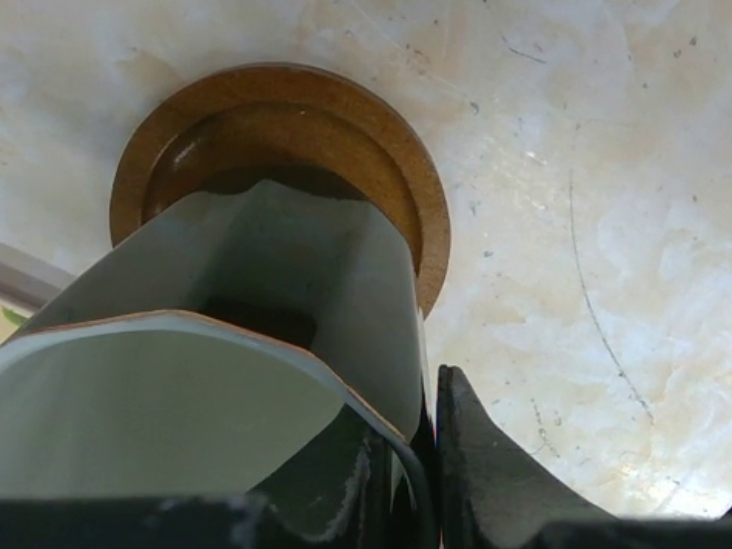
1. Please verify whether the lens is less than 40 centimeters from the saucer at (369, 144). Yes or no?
yes
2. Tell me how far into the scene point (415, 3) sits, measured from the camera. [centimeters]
It's about 19.8 centimeters away.
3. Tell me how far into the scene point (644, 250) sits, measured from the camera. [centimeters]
Its depth is about 22.6 centimeters.
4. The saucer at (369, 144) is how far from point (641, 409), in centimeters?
About 14.9 centimeters apart.
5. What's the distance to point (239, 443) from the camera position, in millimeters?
It's roughly 170 millimeters from the lens.
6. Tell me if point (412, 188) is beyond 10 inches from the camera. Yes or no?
no
